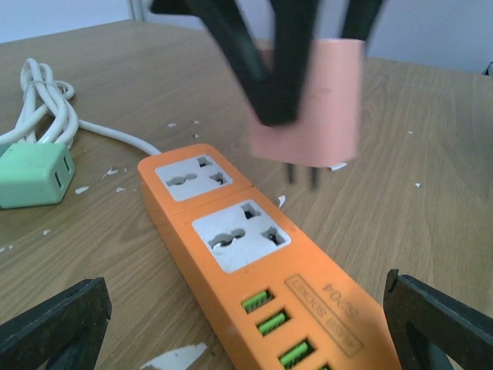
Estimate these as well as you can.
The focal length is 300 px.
<question>If the items were listed from top to bottom as they appear in the image, would the teal adapter at (x=36, y=171) come before the orange power strip at (x=283, y=308)?</question>
<answer>Yes</answer>
<question>Which sideways error, right or left from the camera's view, does the teal adapter at (x=36, y=171) have when the gripper is the reference?</question>
<answer>Left</answer>
<question>In image pixels, stepping by dx = x of the orange power strip at (x=283, y=308) minus x of the teal adapter at (x=36, y=171) moves you which way, left or right?</question>
<answer>Right</answer>
<question>Starting at the camera, which would the arm touch after the shorter straight move, the orange power strip at (x=283, y=308) or the teal adapter at (x=36, y=171)?</question>
<answer>The orange power strip</answer>
